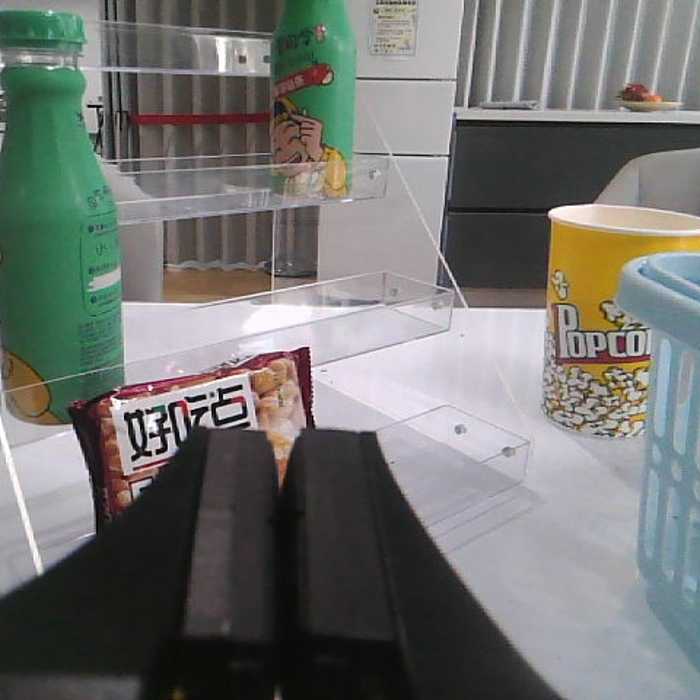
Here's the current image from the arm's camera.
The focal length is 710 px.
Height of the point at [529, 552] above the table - 0 mm
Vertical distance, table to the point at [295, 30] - 312 mm
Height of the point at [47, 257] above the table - 193 mm
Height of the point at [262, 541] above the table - 221 mm
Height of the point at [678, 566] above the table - 41 mm
